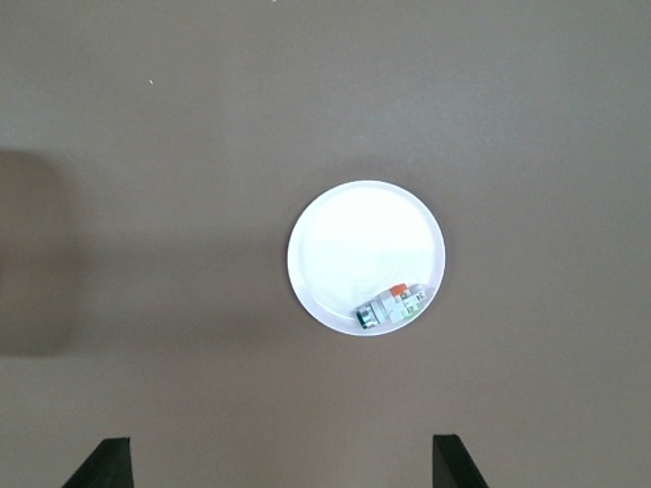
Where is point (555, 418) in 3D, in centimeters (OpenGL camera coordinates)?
(28.9, -22.1, -63.9)

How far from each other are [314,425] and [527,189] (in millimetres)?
388

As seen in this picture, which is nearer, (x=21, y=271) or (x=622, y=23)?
(x=622, y=23)

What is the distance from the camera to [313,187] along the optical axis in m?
0.604

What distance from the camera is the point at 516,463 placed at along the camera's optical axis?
0.648 metres

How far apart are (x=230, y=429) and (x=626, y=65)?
639 millimetres

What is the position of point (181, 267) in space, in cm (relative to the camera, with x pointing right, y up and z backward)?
(-17.5, -2.8, -61.7)

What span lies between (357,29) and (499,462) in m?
0.558

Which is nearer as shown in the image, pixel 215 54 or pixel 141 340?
pixel 215 54

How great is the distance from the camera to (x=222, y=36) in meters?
0.582

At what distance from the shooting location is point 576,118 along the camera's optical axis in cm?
59.2

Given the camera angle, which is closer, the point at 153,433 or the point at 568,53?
the point at 568,53

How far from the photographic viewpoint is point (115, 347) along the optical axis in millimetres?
630

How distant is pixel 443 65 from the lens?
0.585 meters

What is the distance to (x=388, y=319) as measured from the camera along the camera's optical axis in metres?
0.595

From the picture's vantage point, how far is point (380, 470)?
2.131ft

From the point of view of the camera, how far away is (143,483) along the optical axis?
0.654 meters

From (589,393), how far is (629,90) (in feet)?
1.199

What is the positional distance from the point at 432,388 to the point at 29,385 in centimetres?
51.2

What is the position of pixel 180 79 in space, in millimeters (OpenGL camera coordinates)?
(-167, 188, -588)

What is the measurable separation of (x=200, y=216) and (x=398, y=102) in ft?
0.876
